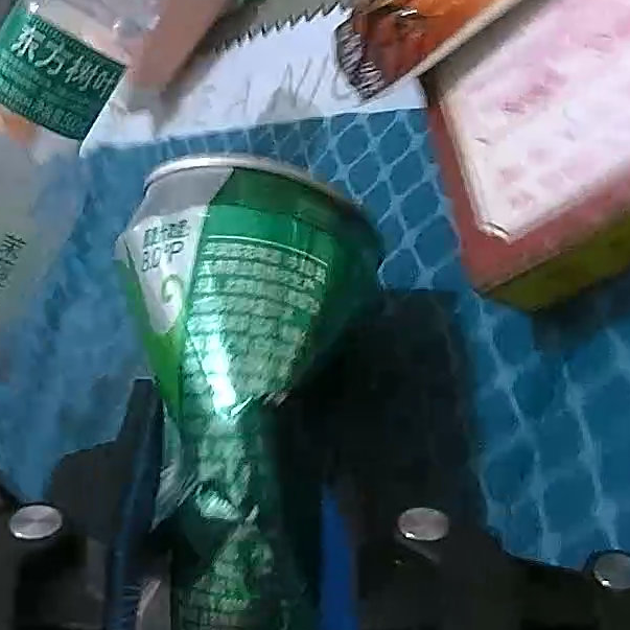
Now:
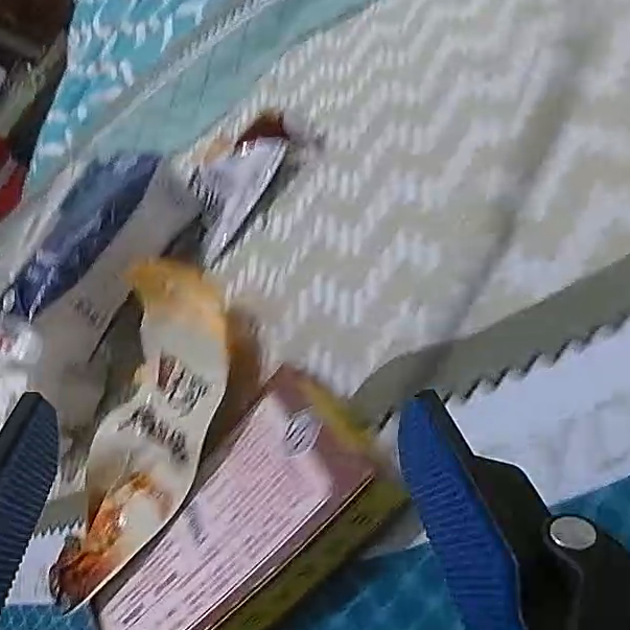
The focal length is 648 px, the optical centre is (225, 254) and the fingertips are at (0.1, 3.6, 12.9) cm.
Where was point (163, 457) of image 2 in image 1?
out of view
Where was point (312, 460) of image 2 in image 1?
out of view
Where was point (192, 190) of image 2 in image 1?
out of view
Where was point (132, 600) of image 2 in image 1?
[531, 67]
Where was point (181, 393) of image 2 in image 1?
out of view
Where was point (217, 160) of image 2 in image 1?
out of view
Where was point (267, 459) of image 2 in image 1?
out of view
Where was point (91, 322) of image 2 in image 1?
out of view
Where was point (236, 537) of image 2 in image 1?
out of view
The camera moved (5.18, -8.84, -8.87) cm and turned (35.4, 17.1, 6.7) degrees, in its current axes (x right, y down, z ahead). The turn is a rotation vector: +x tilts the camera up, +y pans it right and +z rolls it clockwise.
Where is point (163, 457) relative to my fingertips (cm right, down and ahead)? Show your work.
Same point in image 1: out of view, so can't triangulate
Estimated depth ≈ 22.4 cm
Right of the camera ≈ -2.2 cm
Down from the camera ≈ 7.3 cm
From the fingertips = (right, down, depth) - fingertips = (-2.2, 7.3, 22.4) - (0.1, 3.6, 12.9) = (-2.3, 3.7, 9.5) cm
Would the fingertips close on that exact spot? no
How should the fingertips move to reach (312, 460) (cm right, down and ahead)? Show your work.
Same point in image 1: out of view, so can't triangulate
Estimated depth ≈ 17.6 cm
Right of the camera ≈ 2.5 cm
Down from the camera ≈ 5.8 cm
From the fingertips = (right, down, depth) - fingertips = (2.5, 5.8, 17.6) - (0.1, 3.6, 12.9) = (2.4, 2.2, 4.7) cm
Would the fingertips close on that exact spot? no
